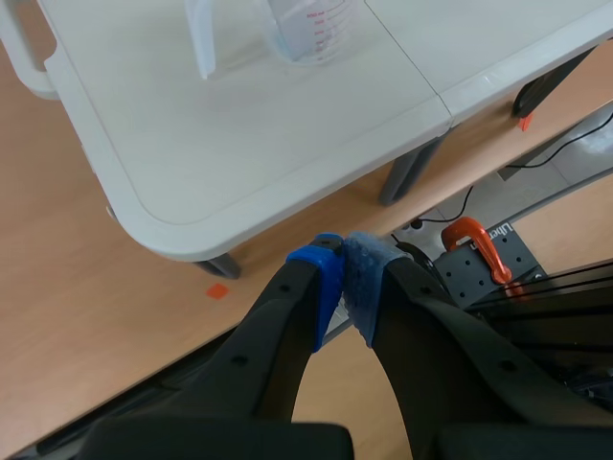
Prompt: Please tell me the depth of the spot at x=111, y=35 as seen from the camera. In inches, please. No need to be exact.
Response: 13 in

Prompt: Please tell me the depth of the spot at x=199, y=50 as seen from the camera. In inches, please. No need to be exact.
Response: 11 in

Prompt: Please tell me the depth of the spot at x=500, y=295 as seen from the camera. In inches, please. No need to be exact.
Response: 16 in

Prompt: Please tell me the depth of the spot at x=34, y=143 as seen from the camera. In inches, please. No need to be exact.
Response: 22 in

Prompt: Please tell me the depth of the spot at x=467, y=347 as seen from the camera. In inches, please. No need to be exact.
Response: 3 in

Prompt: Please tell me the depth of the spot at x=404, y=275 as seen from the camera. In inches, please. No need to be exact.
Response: 4 in

